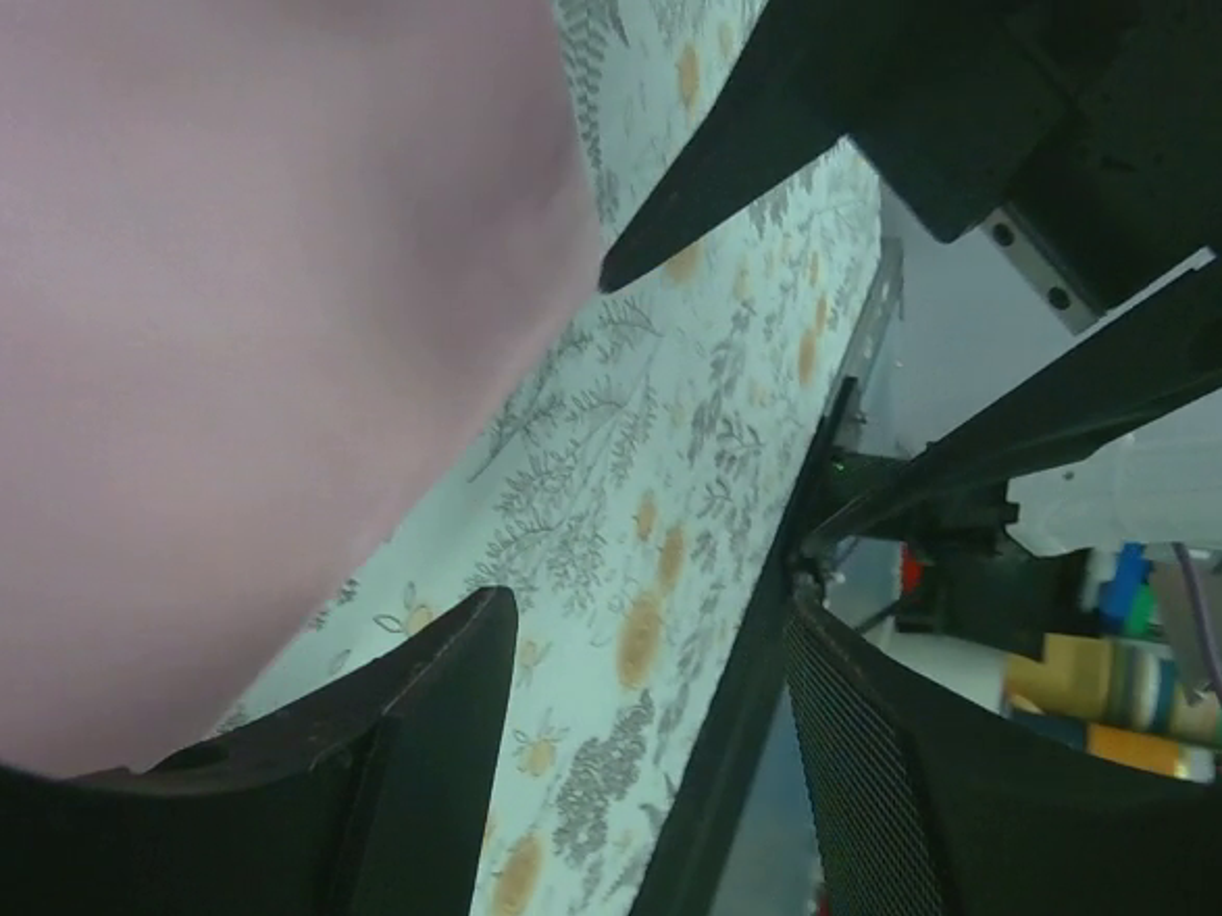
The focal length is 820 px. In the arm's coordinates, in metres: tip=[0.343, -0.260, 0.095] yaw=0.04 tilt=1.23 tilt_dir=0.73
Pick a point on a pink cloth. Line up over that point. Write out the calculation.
Pink cloth: at (298, 223)
Where the gripper would land: (327, 553)
Gap right in the image ≈ -0.001 m
Gap up in the image ≈ 0.069 m
Image right, in the arm's axes = (cos(yaw), sin(yaw)) = (cos(0.04), sin(0.04)) = (0.999, 0.040)
Image up, in the arm's axes = (-sin(yaw), cos(yaw)) = (-0.040, 0.999)
Move = gap right * image right + gap up * image up = -0.001 * (0.999, 0.040) + 0.069 * (-0.040, 0.999) = (-0.004, 0.069) m
New position = tip + move = (0.343, -0.260) + (-0.004, 0.069) = (0.339, -0.191) m
Length of the move = sqrt((-0.004)^2 + 0.069^2) = 0.069 m
Lined up to begin with (within 0.02 m)? 0.069 >= 0.02, so no
